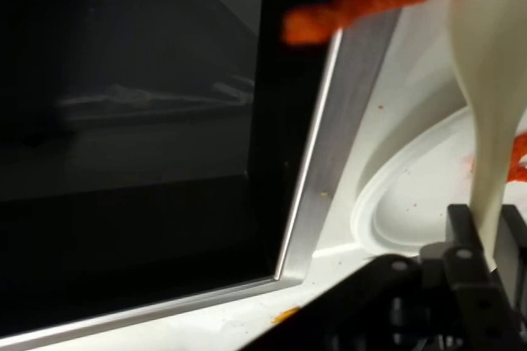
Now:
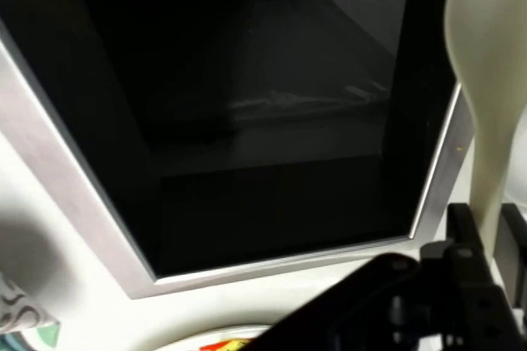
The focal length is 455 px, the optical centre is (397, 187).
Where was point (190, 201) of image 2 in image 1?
out of view
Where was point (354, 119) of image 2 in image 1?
[228, 121]
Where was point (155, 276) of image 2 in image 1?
out of view
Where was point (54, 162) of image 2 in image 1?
out of view
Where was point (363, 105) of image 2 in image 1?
[238, 106]
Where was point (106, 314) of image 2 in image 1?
out of view
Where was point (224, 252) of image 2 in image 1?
[21, 314]
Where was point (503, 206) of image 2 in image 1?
on the gripper
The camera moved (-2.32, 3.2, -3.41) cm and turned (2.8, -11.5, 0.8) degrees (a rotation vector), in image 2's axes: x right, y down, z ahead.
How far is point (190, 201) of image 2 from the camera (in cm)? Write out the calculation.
Same point in image 1: out of view, so can't triangulate
Estimated depth ~ 28.3 cm
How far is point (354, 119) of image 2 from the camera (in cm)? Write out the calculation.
Same point in image 1: (228, 121)
Lens distortion: small
Without the rotation = (228, 121) rotated by (-2.8, 11.5, -0.8) degrees = (326, 148)
Disparity in y = 148 - 119 = 29 px
Pixels from centre = 148 - 187 = -39 px
Depth = (focal length * move down - pixels from centre * move ahead) / disparity = (455 * 3.2 - (-39) * (-3.41)) / 29 = (1456 - 132.99) / 29 = 1323.01 / 29 = 45.6 cm
